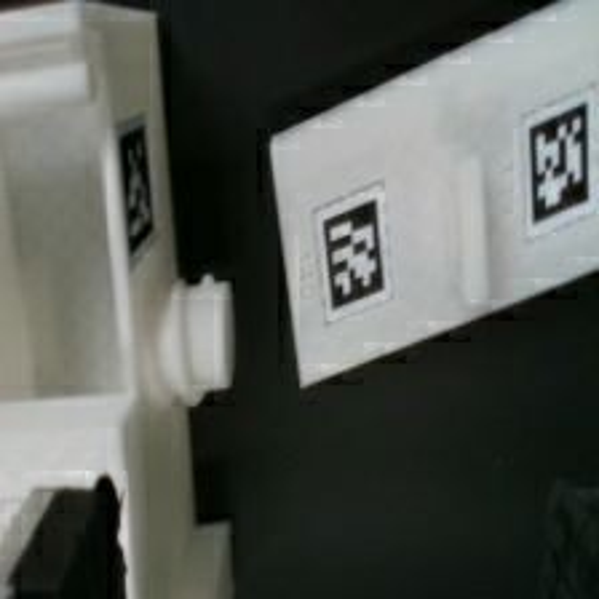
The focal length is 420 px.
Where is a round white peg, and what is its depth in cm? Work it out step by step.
Position in the image: (201, 335)
Endpoints: (159, 340), (231, 340)
Apparent span = 231 − 159 = 72 px
True span ≈ 2.2 cm
Depth = focal length × true span ÷ apparent span = 420 × 2.2 ÷ 72 = 12.8 cm
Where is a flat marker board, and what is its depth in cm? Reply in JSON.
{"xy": [429, 228], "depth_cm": 15.4}
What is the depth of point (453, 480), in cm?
18.6
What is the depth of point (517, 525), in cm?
19.0
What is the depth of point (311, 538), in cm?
19.1
